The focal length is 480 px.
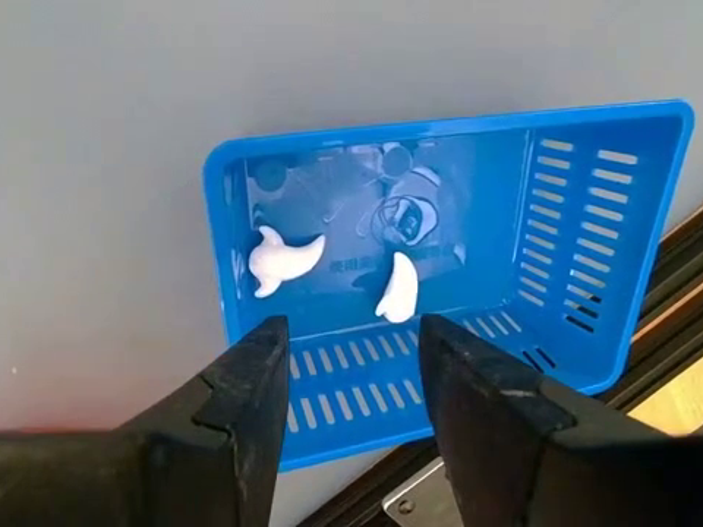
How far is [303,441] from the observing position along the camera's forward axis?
169 mm

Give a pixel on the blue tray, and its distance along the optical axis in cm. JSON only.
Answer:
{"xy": [605, 220], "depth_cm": 18.8}

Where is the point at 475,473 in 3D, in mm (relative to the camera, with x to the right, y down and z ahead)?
(21, 35, 82)

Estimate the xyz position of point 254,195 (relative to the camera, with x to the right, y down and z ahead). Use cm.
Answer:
(-3.7, -2.6, 17.6)

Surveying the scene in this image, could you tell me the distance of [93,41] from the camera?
0.140 metres

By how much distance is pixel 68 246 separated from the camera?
160 millimetres

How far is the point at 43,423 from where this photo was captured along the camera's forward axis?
0.183 m

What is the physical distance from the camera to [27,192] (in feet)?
0.489

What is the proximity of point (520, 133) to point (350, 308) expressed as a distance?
10.2 cm

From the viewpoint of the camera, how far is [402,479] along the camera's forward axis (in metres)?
0.256

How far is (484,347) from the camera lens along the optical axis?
3.43 inches

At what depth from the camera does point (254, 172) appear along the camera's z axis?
0.566 feet

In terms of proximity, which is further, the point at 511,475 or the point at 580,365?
the point at 580,365

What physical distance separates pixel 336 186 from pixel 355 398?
0.083 m

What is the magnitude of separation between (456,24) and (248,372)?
157mm

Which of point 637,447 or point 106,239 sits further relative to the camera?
point 106,239

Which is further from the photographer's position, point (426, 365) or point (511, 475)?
point (426, 365)

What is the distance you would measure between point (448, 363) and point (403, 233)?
119 millimetres
